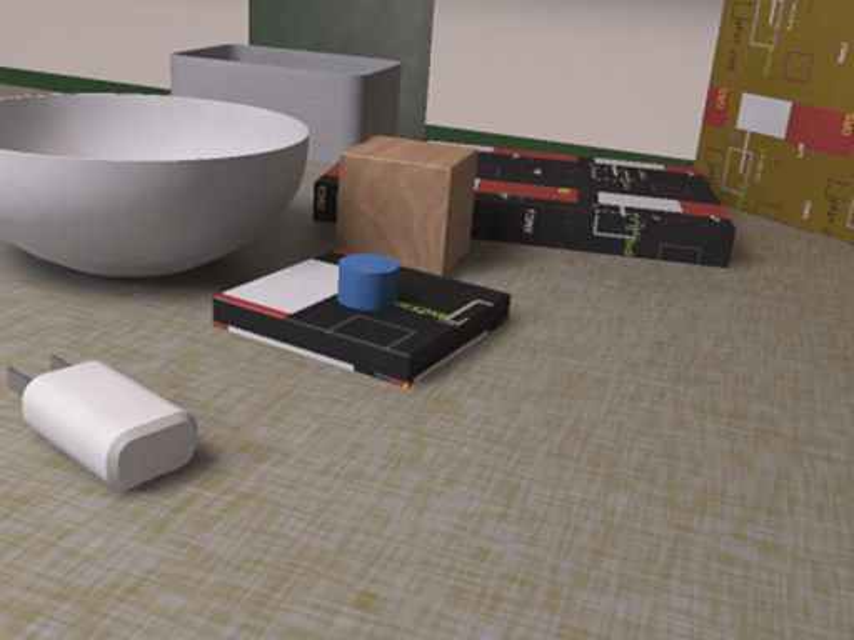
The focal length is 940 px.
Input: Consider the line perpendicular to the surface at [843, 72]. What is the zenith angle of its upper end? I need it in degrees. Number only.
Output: 90
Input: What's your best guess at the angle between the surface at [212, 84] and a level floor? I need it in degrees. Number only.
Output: 90
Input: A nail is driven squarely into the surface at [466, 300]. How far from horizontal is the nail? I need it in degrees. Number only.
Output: 90
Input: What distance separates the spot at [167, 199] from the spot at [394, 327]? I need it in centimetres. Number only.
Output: 9.1
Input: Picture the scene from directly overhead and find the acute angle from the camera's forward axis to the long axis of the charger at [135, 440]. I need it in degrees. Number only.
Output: 51
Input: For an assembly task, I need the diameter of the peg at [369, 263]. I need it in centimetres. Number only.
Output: 2.1
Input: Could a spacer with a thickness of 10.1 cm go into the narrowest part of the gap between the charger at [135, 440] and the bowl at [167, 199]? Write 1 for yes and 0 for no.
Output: 0
